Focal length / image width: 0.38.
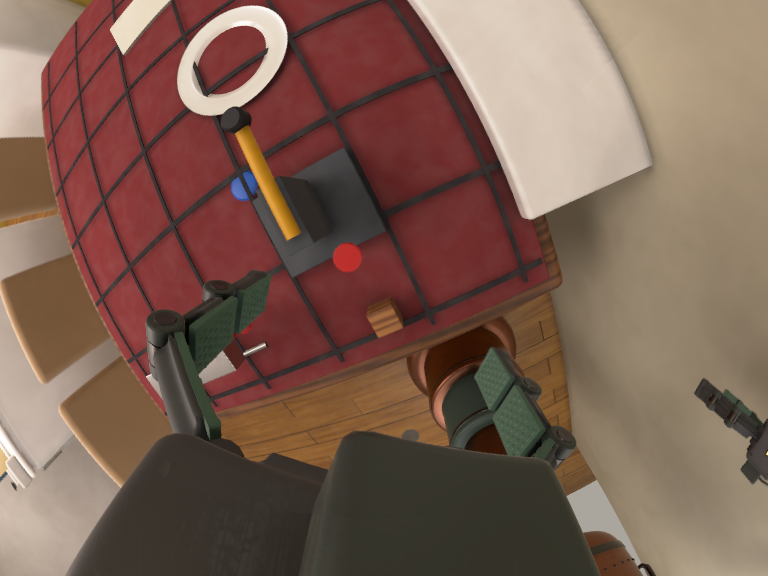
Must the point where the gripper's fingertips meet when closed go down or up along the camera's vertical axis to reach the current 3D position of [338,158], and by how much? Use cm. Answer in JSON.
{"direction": "up", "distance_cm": 23.9}

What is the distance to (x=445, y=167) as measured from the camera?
469 mm

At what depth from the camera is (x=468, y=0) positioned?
31.9 centimetres

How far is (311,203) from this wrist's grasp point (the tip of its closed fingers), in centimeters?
31.6

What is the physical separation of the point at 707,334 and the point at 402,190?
74.7cm

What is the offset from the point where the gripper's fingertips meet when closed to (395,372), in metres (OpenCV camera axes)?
(0.063, 0.415, 1.316)

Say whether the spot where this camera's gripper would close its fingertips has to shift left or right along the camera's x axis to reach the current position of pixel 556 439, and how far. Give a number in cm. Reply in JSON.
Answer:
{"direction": "right", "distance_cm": 7.5}

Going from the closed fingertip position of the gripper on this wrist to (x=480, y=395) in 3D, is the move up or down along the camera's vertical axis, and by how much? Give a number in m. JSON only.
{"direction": "down", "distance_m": 0.305}

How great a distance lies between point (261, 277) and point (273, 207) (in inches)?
8.77

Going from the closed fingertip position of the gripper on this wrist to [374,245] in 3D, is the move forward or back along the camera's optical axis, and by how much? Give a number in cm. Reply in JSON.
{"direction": "forward", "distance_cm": 34.5}

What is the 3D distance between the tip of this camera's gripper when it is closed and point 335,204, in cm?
35.3

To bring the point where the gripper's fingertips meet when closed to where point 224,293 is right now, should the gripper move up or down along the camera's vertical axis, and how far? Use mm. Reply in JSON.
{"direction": "up", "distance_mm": 23}

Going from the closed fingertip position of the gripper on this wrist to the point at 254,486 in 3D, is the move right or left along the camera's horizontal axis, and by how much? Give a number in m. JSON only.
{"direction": "left", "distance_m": 0.017}

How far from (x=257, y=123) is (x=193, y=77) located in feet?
0.70

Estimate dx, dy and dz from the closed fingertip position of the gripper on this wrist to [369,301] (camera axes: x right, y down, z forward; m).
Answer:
(-0.024, 0.000, 0.377)

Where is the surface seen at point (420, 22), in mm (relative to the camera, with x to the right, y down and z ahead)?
(67, -488, 380)

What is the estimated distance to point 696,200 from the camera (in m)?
0.30

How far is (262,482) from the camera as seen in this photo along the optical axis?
0.04 meters

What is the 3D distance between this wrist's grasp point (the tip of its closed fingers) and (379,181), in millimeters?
373

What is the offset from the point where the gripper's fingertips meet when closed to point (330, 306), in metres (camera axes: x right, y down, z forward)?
(-0.099, 0.010, 0.383)
